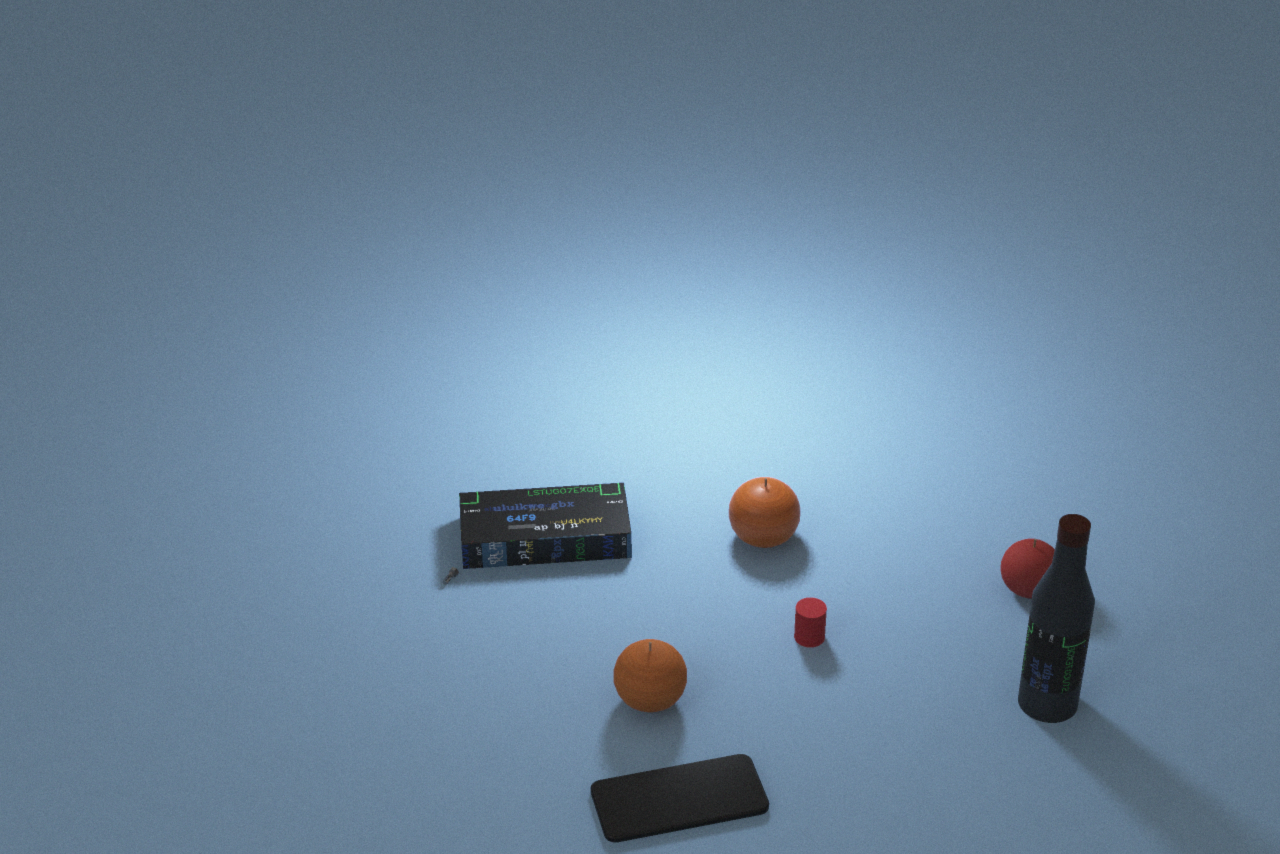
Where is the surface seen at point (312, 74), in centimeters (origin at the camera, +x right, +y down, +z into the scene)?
(-50.5, -54.4, 323.4)

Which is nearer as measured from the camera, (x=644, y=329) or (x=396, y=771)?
(x=396, y=771)

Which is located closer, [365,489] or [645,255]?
[365,489]

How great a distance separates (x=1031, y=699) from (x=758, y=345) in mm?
704

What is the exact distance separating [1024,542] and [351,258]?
3.412 ft

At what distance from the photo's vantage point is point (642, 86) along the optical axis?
10.487 ft

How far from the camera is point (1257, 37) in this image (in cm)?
332.2

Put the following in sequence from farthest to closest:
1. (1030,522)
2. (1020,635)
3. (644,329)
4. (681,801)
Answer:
1. (644,329)
2. (1030,522)
3. (1020,635)
4. (681,801)

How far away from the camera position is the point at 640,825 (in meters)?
1.97

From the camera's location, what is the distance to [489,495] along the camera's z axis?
232.9cm

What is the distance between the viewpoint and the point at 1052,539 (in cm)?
232.0

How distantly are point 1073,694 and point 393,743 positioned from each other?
2.211 ft

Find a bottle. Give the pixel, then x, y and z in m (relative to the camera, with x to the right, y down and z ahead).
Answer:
[1059, 628], at (0.403, 0.194, 2.015)

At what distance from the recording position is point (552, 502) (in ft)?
7.61

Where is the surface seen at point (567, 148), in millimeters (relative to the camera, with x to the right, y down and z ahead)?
(-105, -404, 3041)

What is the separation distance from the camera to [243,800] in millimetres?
2009

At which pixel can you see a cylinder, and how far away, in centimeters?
(810, 622), 215.9 centimeters

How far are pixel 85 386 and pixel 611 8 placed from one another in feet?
4.06

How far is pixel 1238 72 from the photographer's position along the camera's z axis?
322.5cm
